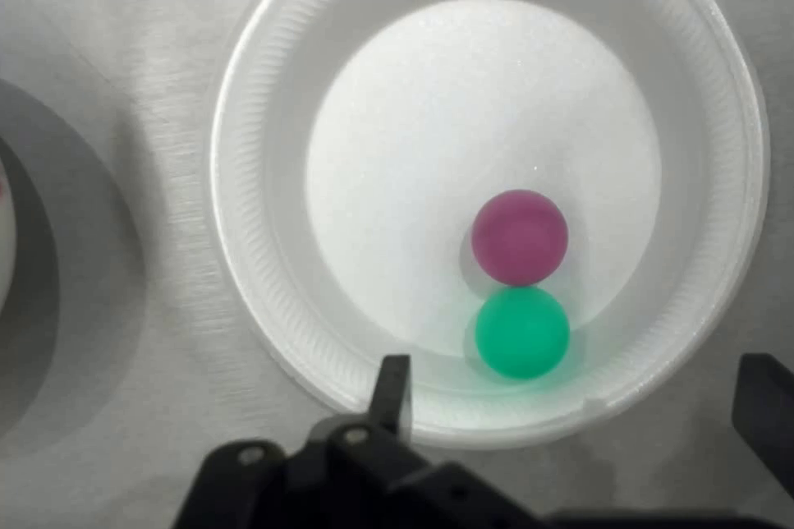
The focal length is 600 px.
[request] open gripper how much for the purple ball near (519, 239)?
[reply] 0.037 metres
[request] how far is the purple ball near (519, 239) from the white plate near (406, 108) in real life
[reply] 0.080 metres
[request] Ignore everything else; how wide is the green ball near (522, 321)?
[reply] 0.038 metres
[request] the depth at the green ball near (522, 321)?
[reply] 0.243 metres
